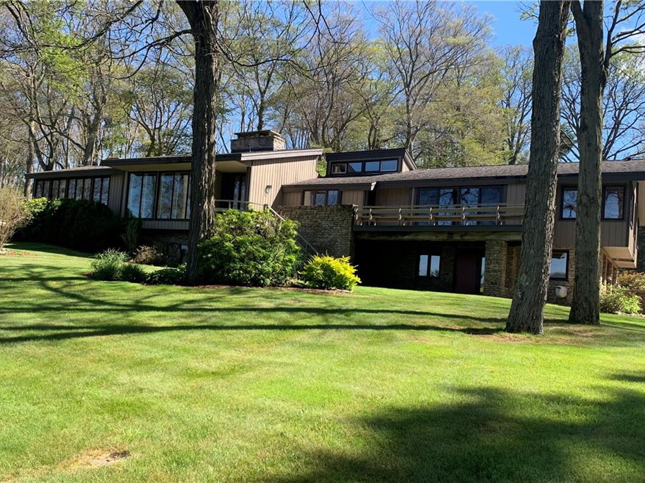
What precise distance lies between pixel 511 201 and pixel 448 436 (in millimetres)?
16914

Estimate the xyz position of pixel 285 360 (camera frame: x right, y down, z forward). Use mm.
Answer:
(-410, 1328, 5017)

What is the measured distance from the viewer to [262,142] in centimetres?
2382

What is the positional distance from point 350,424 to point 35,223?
24.8 metres

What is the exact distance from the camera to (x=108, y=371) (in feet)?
14.7

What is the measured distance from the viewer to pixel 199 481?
2.51 meters

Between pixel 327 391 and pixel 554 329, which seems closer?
pixel 327 391

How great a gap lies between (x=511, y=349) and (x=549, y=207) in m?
2.54

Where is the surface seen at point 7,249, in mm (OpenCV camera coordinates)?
(-11453, 293, 16447)

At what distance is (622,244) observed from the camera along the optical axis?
52.8 feet

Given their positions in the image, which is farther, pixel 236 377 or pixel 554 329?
pixel 554 329

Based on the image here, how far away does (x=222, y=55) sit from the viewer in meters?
10.00

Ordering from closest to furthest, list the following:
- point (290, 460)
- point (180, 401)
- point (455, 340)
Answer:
point (290, 460) → point (180, 401) → point (455, 340)

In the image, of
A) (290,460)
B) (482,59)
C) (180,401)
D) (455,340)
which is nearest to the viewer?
(290,460)

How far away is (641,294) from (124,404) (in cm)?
2122

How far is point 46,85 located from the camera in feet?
98.0

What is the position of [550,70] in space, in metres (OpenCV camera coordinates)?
(3.63, -2.72, 7.19)

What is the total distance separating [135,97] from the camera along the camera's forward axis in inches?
1254

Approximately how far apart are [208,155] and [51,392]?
8.63m

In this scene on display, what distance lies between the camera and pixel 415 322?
7.74 meters

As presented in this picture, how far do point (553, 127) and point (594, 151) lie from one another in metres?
3.18

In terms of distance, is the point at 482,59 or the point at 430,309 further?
the point at 482,59

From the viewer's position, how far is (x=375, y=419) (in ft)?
11.0
